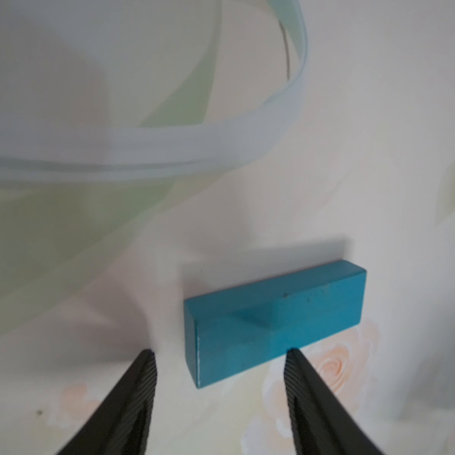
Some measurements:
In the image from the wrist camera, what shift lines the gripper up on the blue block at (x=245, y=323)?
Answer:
0.8 cm right; 0.8 cm up.
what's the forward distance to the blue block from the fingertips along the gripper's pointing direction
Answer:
1.1 cm.
